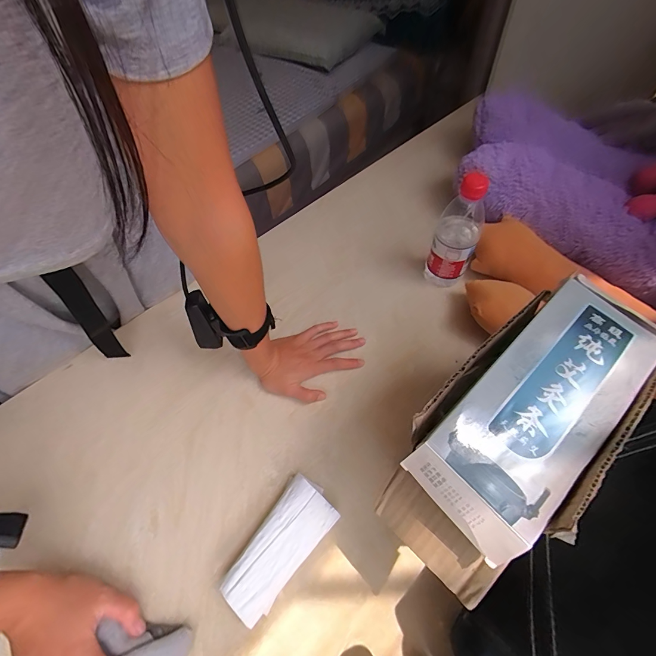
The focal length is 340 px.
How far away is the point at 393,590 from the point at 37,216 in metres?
0.437

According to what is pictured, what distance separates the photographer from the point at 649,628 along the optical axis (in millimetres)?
263

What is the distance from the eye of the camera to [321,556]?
0.368 meters

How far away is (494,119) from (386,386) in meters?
0.575

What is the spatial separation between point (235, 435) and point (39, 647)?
242mm

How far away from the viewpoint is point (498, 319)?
443mm

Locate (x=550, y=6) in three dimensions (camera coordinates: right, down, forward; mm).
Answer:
(376, -542, 578)

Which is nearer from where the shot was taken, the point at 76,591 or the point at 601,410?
the point at 601,410

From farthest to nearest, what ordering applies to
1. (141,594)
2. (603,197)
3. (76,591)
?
1. (603,197)
2. (141,594)
3. (76,591)

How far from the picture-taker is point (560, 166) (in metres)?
0.552

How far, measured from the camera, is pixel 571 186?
0.511 m

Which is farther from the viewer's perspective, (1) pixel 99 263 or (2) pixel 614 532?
(1) pixel 99 263

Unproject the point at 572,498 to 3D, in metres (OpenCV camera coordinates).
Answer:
(0.159, 0.111, 0.223)

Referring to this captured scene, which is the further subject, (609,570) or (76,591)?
(76,591)

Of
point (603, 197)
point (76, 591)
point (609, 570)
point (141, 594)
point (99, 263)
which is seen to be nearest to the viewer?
point (609, 570)

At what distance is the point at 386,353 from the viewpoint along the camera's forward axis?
50.2cm

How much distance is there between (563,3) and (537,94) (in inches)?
6.55

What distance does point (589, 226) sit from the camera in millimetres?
483

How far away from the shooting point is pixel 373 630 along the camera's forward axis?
0.334 metres

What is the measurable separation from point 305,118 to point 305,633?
4.736 ft

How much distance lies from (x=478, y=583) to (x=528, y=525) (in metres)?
0.065

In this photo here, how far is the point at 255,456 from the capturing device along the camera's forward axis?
43.0cm

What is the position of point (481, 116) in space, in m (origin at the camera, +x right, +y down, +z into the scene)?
(0.309, -0.425, 0.689)
